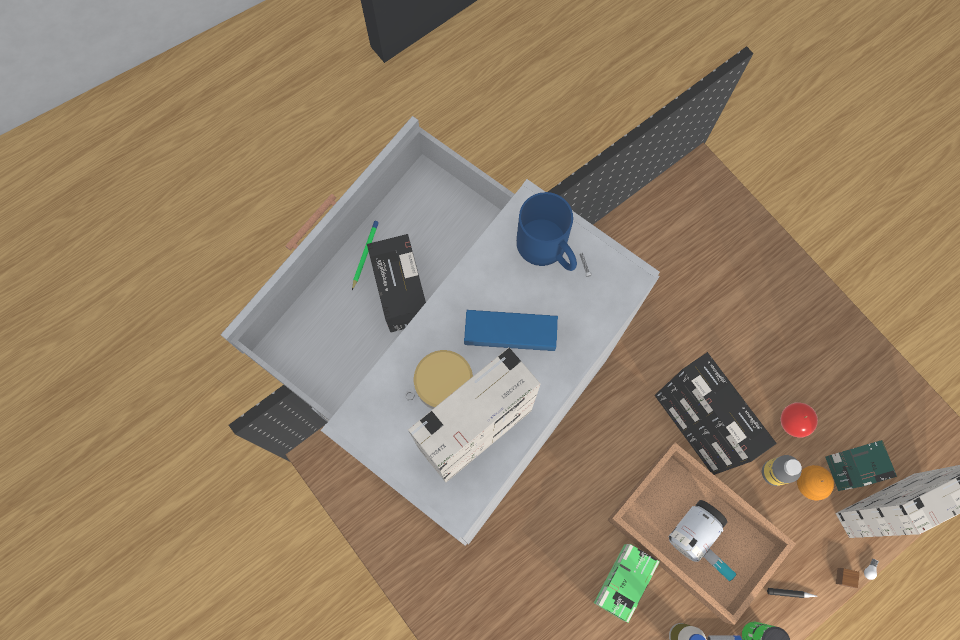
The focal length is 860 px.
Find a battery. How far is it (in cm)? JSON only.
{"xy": [719, 565], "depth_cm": 172.6}
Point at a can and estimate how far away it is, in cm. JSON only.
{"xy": [440, 376], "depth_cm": 122.9}
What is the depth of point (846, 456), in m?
1.707
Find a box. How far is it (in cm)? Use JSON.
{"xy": [397, 280], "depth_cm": 133.5}
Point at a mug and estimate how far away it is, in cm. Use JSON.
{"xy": [545, 225], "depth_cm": 132.3}
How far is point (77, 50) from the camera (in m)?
2.912
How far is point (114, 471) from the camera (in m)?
2.741
